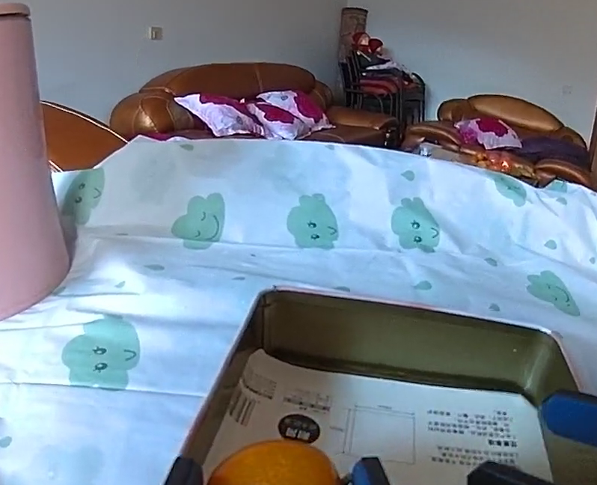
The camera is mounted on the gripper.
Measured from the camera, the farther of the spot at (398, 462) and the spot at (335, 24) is the spot at (335, 24).
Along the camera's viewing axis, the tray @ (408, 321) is 0.213 m out.
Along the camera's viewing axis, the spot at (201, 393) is 0.209 m out.
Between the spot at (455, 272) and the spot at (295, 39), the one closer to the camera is the spot at (455, 272).
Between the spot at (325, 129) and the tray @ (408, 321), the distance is 3.065 m.
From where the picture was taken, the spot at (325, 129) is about 3.157 m away.
